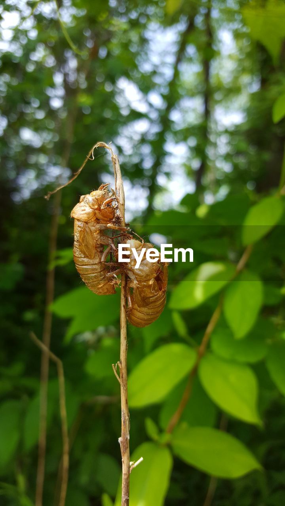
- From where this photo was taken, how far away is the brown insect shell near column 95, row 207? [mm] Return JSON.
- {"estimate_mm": 142}
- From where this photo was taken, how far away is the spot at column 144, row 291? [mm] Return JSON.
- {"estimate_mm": 134}
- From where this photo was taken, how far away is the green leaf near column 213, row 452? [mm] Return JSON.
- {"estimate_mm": 231}
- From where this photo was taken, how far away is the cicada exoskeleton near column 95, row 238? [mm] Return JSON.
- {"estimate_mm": 140}
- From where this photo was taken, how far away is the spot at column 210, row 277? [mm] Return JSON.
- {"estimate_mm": 259}
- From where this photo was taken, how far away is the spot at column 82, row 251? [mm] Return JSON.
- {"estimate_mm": 138}
